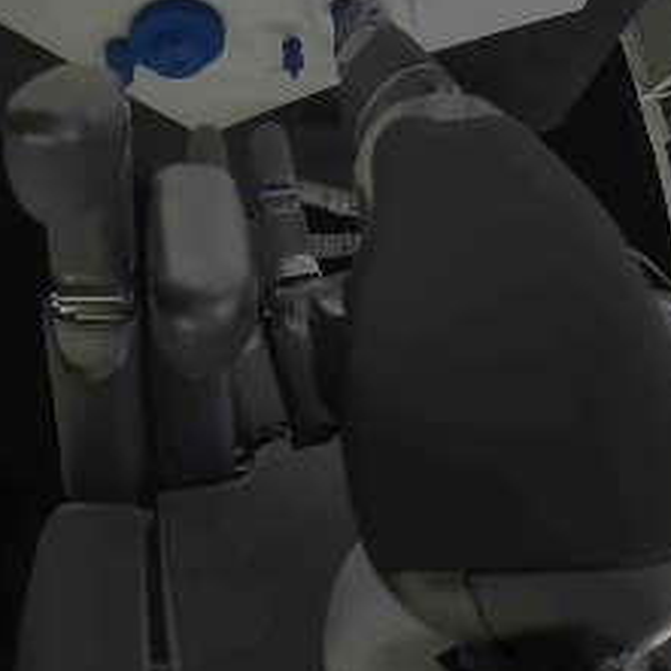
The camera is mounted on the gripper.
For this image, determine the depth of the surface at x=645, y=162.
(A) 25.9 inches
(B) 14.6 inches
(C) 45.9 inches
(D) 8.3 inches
(C)
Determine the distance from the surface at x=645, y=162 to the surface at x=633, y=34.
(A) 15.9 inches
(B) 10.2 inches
(A)
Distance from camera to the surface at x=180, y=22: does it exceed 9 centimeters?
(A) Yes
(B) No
(A)
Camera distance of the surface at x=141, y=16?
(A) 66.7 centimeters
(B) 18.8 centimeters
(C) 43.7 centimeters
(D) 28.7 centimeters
(B)
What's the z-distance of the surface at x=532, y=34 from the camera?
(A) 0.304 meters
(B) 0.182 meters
(A)
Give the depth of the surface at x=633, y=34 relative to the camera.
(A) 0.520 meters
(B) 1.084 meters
(B)
